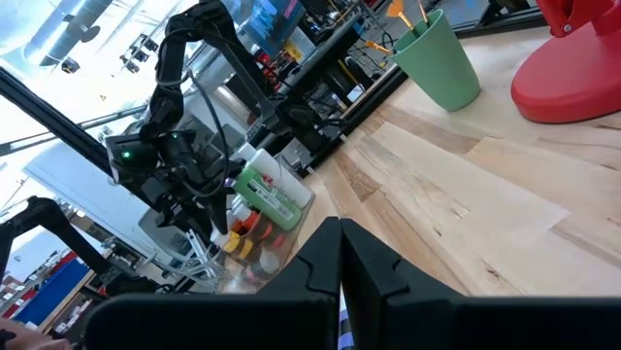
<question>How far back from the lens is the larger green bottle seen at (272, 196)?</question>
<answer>0.588 meters.</answer>
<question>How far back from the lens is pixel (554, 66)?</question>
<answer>0.326 meters.</answer>
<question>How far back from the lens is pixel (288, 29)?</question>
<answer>1.125 meters.</answer>
